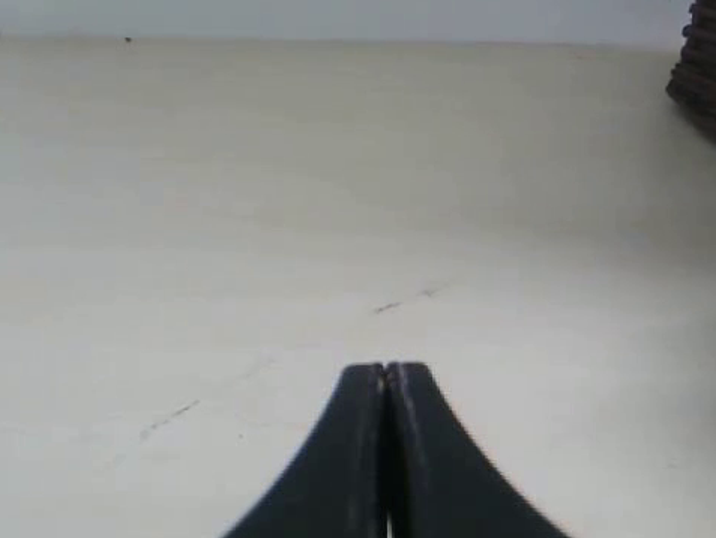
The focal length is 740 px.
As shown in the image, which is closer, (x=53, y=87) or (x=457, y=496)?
(x=457, y=496)

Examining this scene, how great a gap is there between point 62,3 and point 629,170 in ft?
1.630

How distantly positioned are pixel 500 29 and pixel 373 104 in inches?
6.26

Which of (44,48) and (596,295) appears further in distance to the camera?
(44,48)

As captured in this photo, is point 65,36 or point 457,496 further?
point 65,36

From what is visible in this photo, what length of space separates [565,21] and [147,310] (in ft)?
1.445

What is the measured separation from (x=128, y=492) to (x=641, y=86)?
1.567ft

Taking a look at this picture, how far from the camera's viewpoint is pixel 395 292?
1.294 ft

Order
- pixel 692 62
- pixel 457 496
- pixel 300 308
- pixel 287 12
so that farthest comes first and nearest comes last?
1. pixel 287 12
2. pixel 692 62
3. pixel 300 308
4. pixel 457 496

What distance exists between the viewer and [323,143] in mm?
515

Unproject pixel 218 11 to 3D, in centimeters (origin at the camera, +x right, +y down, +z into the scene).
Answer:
(-12.2, -22.6, 64.0)

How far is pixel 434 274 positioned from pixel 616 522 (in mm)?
159

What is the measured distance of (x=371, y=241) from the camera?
1.406 ft

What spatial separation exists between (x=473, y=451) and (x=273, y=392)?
0.858ft

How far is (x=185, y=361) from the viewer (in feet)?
1.179

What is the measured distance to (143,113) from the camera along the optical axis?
1.807 ft

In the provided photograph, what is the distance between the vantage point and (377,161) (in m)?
0.496

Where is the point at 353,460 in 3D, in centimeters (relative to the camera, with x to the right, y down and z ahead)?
(0.0, 2.2, 8.7)

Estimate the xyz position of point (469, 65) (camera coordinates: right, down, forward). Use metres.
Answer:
(0.094, -0.171, 0.612)

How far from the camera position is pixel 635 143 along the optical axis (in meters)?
0.510

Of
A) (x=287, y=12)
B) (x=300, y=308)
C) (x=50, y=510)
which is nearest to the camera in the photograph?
(x=50, y=510)

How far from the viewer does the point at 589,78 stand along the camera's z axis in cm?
58.7

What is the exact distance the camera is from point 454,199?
1.511ft
